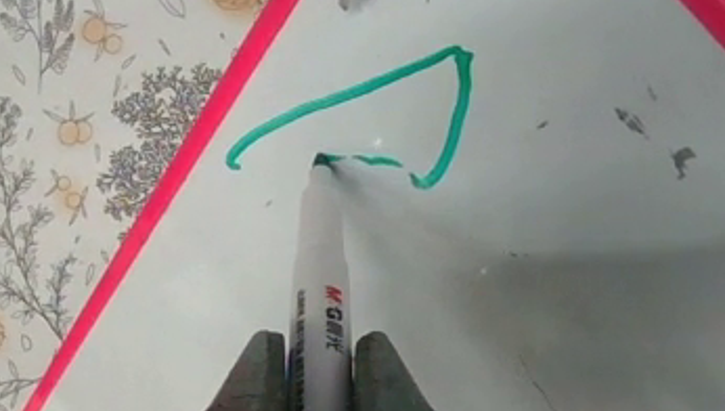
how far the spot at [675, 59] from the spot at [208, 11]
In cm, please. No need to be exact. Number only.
29

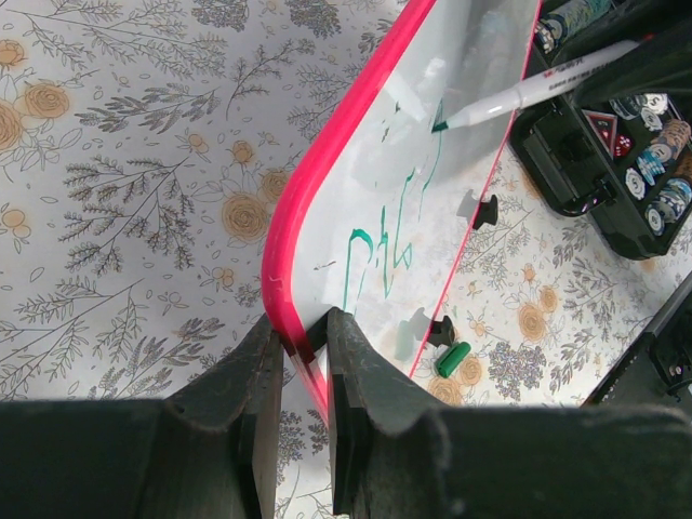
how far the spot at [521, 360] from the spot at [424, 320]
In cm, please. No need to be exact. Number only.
22

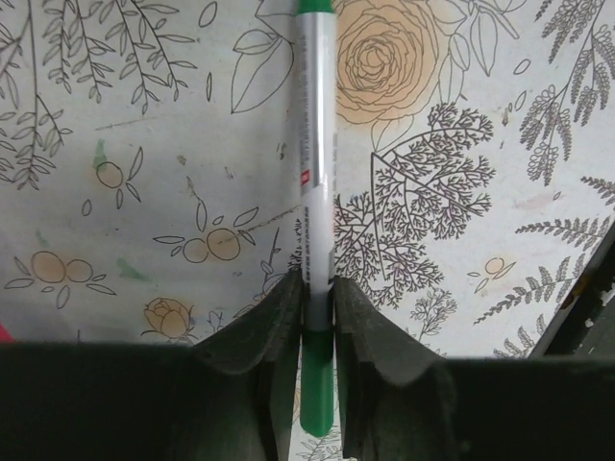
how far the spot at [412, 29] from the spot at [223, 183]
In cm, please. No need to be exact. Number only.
7

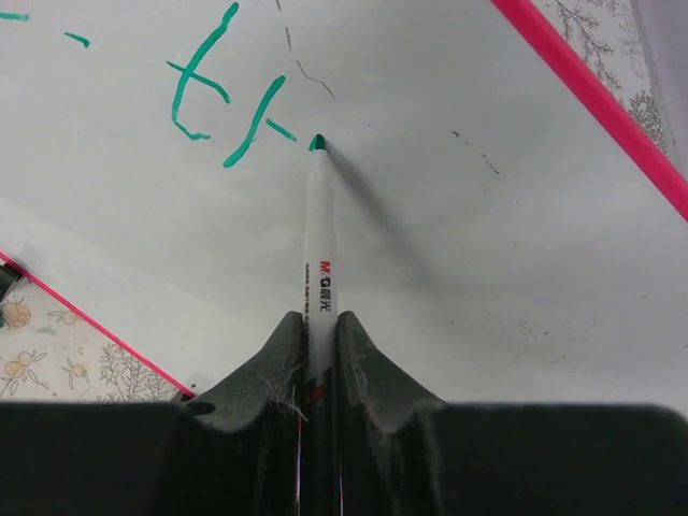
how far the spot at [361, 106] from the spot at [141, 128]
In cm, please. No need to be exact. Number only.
9

